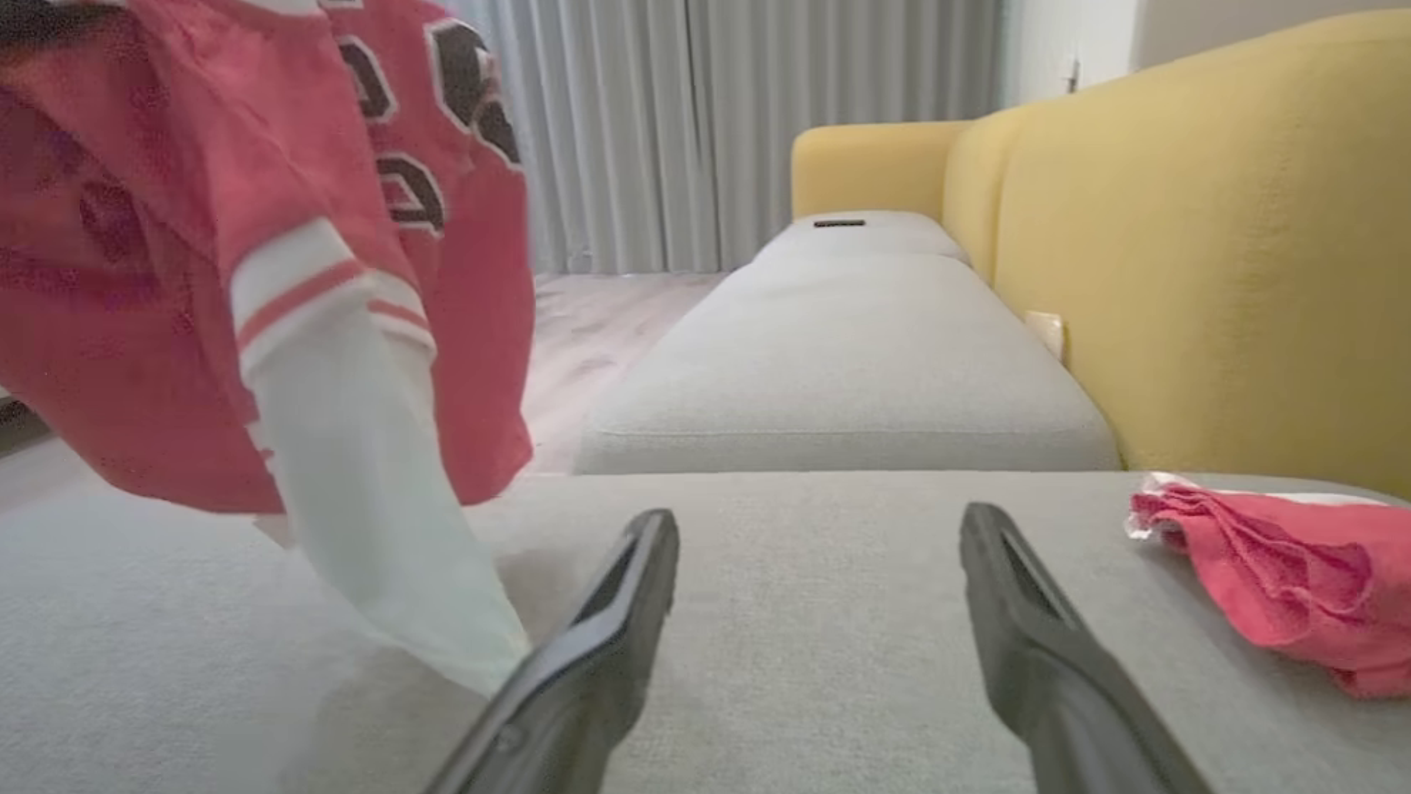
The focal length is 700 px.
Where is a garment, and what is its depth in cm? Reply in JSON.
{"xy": [217, 228], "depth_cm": 17.2}
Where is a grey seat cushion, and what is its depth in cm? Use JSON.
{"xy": [844, 364], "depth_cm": 77.3}
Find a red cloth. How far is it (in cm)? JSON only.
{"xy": [1396, 596], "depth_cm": 24.6}
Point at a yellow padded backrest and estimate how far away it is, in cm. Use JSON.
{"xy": [1313, 214], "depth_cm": 50.8}
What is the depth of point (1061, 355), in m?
0.945
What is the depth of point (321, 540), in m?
0.167
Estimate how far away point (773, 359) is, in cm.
79.8
